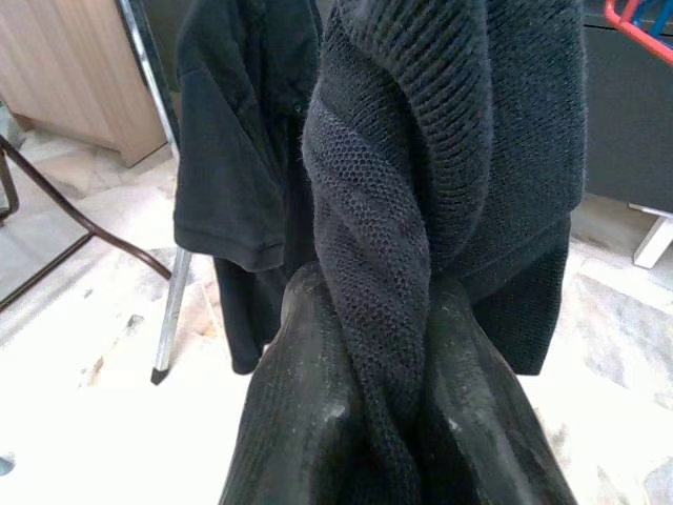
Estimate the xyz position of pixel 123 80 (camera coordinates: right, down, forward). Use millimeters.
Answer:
(-609, -481, 1158)

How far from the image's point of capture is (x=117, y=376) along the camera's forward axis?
807 millimetres

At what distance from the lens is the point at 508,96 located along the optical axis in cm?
7.6

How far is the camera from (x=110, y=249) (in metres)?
1.044

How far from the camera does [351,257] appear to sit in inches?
2.49

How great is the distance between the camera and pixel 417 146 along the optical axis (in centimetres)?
6.8

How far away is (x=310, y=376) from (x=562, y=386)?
866 millimetres

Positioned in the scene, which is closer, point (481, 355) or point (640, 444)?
point (481, 355)

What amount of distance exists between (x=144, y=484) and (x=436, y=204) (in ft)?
2.588

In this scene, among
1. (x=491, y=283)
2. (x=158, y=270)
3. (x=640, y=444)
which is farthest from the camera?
(x=158, y=270)

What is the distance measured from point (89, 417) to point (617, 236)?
1.233 m

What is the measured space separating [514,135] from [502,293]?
52 mm

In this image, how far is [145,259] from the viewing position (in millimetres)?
921

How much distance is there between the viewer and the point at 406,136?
66 mm

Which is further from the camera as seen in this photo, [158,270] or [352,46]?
[158,270]

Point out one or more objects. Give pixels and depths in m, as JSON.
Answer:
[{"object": "dark knitted garment", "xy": [442, 158], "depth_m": 0.066}]

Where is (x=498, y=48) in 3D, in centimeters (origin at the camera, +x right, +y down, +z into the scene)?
(2.6, -3.5, 7.1)

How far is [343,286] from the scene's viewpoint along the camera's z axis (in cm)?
6.3
